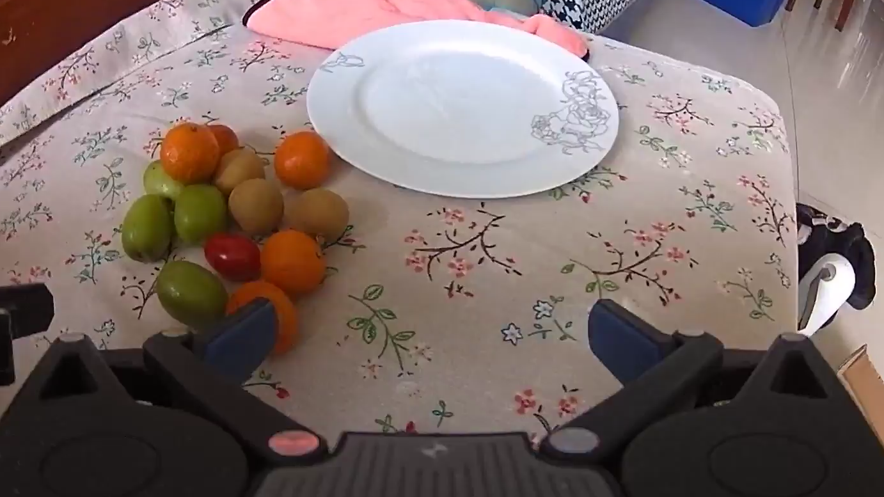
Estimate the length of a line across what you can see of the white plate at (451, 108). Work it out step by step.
Physical size ≈ 20.0 cm
Edge pixels: (307, 95), (618, 123)
Size in pixels = √((618 − 307)² + (123 − 95)²) = 312 px
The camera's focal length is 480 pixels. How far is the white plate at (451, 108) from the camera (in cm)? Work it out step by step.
Distance from the camera = focal length × physical size / size in pixels = 480 × 20.0 / 312 = 30.8 cm
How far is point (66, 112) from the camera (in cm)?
32.3
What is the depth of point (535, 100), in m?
0.320
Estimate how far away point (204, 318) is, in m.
0.184
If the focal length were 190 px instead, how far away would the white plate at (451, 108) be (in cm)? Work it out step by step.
Distance from the camera = focal length × physical size / size in pixels = 190 × 20.0 / 312 = 12.2 cm
